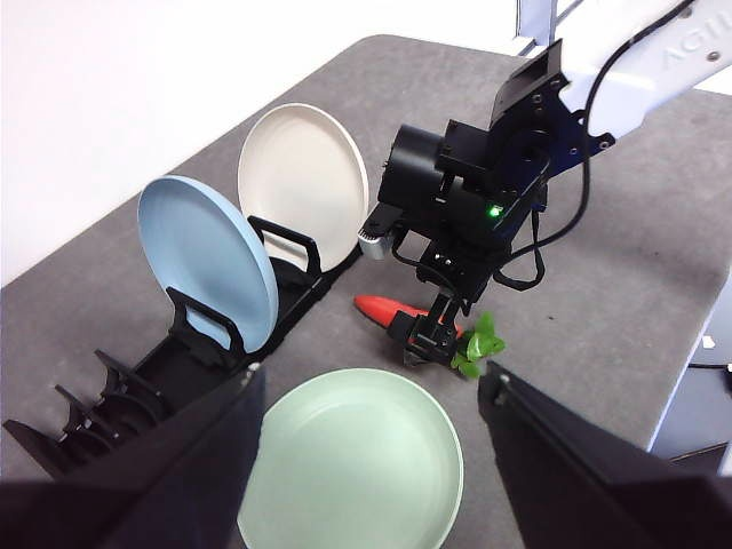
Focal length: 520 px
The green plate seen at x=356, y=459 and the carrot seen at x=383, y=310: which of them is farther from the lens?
The carrot.
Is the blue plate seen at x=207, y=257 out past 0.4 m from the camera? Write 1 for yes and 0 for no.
1
